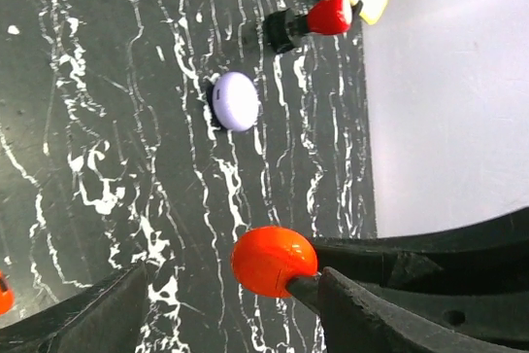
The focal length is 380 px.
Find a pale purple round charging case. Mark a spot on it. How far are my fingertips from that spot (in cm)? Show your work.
Where the fingertips would meet: at (230, 272), depth ≈ 14.9 cm
Pale purple round charging case: at (234, 99), depth ≈ 31.4 cm
Ahead = object depth - fingertip depth = 31.4 - 14.9 = 16.5 cm
Right of the fingertips ≈ 0.2 cm
Down from the fingertips ≈ -12.1 cm
Straight-line distance = √(ahead² + right² + down²) = √(16.5² + 0.2² + (-12.1)²) = 20.5 cm
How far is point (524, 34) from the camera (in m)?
0.53
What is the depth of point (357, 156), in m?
0.60
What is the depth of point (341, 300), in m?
0.11
